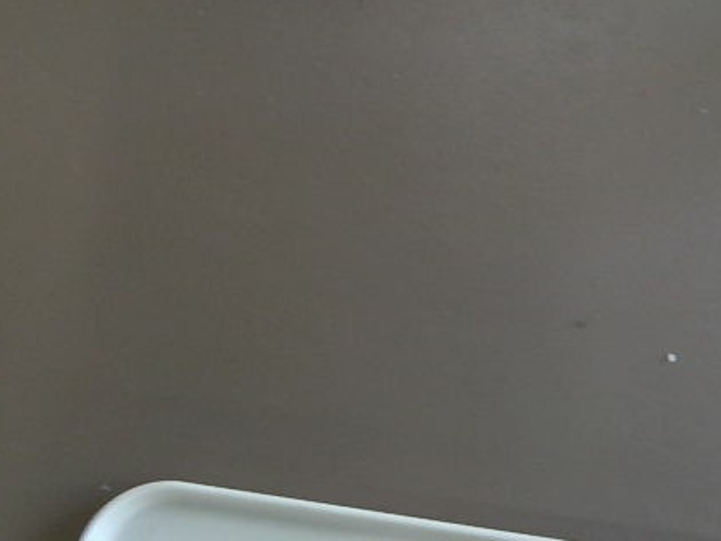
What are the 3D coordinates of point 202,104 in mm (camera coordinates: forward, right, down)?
(332, -65, -68)

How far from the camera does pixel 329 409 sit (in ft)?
1.022

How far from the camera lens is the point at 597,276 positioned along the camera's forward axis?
31.8 centimetres

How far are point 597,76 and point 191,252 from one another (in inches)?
7.12

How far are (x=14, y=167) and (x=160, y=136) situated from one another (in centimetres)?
6.1

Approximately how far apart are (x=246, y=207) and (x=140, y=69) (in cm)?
7.3

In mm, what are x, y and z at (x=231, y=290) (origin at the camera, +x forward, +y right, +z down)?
(320, -52, 8)

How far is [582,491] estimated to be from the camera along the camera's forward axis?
305 mm

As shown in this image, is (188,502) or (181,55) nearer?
(188,502)

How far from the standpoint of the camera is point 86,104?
33.2 cm

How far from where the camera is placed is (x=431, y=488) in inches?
12.05

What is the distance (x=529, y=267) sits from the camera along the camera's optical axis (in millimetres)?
319

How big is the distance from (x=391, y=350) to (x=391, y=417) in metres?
0.027

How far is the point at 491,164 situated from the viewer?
0.326 meters

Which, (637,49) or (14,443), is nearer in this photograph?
(14,443)

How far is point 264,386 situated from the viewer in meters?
0.313

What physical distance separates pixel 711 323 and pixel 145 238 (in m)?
0.229

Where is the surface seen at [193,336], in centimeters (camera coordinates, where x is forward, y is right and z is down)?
(31.7, -6.6, 2.7)

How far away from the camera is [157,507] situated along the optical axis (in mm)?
301

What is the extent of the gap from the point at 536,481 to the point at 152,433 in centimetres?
15.2
